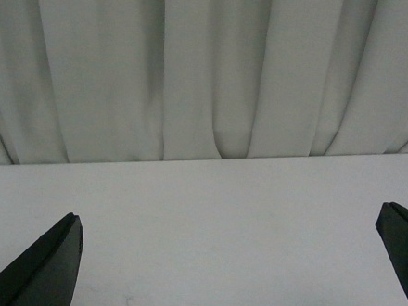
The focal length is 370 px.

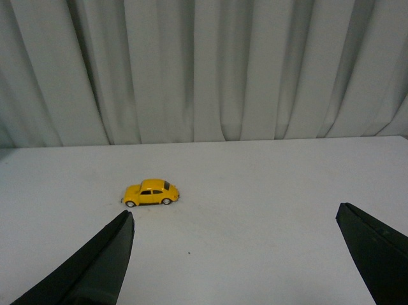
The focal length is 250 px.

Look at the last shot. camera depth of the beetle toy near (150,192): 462 mm
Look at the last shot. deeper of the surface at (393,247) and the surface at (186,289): The surface at (186,289)
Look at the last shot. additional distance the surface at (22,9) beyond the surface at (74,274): 404 mm
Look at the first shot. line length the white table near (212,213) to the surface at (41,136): 275 mm
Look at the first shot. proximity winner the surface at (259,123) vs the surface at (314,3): The surface at (314,3)
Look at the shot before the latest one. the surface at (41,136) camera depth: 532 mm
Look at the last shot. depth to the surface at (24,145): 671 mm
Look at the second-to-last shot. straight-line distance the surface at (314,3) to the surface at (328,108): 167 mm
